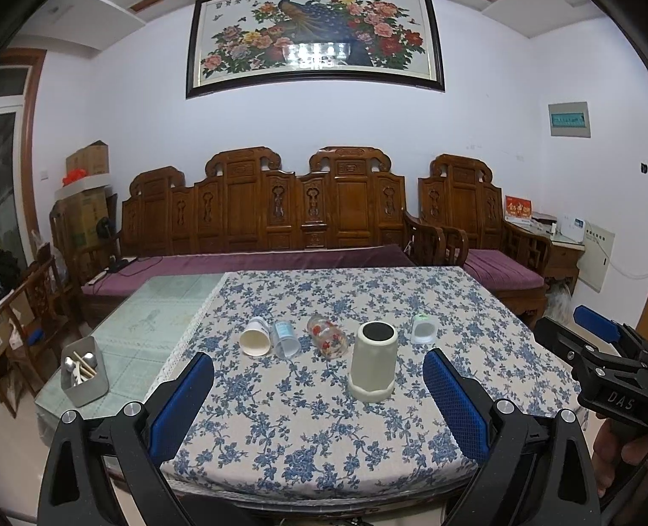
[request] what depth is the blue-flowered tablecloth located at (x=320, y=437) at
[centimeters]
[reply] Roughly 35.3 cm from the viewpoint.
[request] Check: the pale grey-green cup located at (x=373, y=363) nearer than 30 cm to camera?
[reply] no
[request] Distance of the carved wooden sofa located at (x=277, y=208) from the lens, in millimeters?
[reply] 1636 mm from the camera.
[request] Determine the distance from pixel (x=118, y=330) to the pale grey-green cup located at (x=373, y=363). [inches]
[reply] Estimated: 30.0 in.
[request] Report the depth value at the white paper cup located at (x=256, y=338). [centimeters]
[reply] The depth is 54.5 cm.
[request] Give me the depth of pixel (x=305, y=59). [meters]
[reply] It's 1.369 m away.
